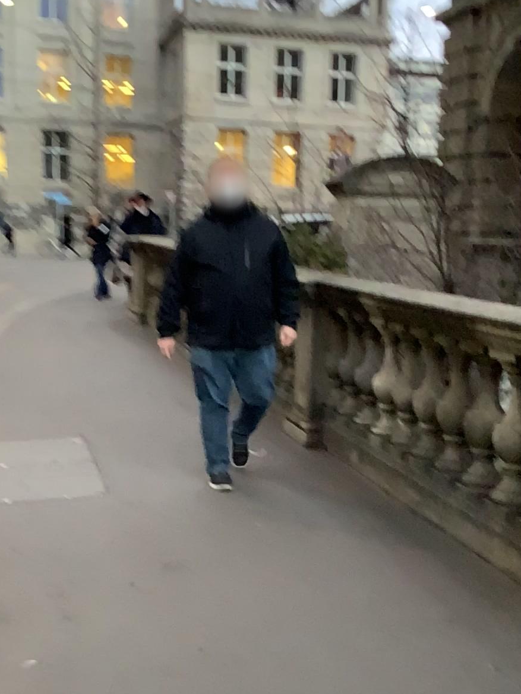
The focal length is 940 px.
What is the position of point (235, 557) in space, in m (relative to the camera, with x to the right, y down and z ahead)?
(-0.11, 0.89, 3.95)

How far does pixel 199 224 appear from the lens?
4.93 m

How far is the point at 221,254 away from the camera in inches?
192

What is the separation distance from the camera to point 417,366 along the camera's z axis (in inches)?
185

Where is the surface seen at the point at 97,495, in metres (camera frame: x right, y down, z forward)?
(-0.84, 0.77, 4.84)

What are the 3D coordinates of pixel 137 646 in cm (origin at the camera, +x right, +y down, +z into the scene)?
(-41, 101, 312)

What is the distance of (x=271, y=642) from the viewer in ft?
10.4

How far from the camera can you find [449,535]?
4234mm

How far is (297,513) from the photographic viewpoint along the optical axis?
4.61 meters

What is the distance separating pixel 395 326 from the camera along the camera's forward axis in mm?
4929

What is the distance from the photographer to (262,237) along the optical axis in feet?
16.3

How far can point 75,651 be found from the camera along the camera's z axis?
3.09 metres
